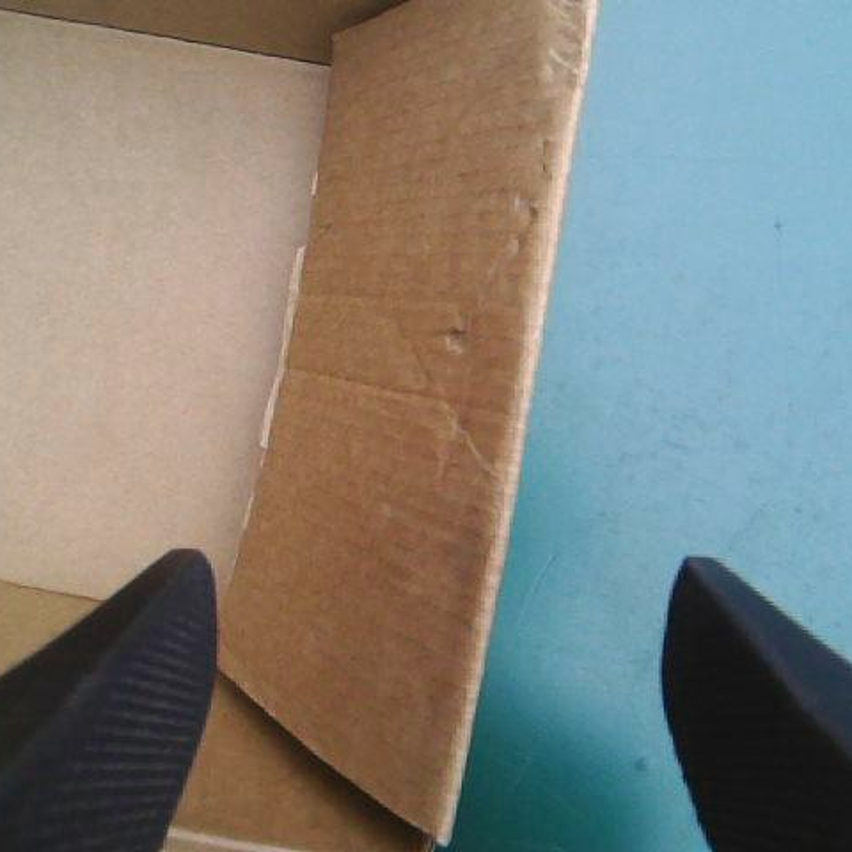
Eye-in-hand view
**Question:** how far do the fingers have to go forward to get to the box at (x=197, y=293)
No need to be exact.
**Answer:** 17 cm

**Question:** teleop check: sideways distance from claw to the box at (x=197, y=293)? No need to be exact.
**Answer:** left by 8 cm

